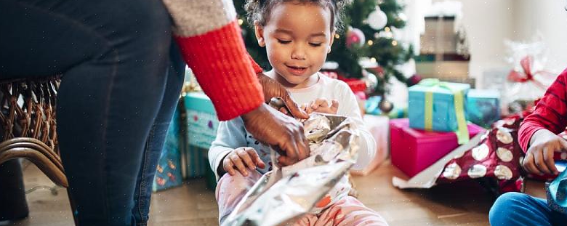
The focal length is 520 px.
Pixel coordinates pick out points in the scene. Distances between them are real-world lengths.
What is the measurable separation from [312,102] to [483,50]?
224 centimetres

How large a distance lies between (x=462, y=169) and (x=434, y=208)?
0.50 ft

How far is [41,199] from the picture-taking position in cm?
154

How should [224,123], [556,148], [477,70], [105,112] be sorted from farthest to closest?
[477,70] → [224,123] → [556,148] → [105,112]

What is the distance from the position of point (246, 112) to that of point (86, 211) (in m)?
0.25

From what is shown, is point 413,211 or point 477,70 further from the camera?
point 477,70

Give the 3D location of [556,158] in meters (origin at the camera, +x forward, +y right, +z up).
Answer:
(1.14, 0.60, -0.10)

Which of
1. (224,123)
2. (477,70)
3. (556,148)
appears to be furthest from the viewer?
(477,70)

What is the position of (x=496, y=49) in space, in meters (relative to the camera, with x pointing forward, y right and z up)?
(2.93, 1.21, 0.36)

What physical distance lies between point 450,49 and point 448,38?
55mm

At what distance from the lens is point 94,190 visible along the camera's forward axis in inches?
26.8

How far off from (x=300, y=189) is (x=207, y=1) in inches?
10.6

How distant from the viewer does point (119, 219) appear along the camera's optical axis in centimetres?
72

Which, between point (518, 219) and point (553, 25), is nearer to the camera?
point (518, 219)

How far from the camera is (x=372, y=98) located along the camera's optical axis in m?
2.16

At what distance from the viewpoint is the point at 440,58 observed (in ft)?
8.46

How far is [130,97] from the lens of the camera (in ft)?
2.14

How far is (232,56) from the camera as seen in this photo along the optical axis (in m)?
0.68

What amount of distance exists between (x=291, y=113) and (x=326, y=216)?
21 centimetres

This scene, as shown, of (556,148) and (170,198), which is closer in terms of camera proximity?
(556,148)

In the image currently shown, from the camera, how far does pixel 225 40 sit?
2.21 ft

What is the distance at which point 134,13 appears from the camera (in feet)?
2.08

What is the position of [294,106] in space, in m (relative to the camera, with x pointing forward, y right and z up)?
(0.92, 0.02, 0.01)
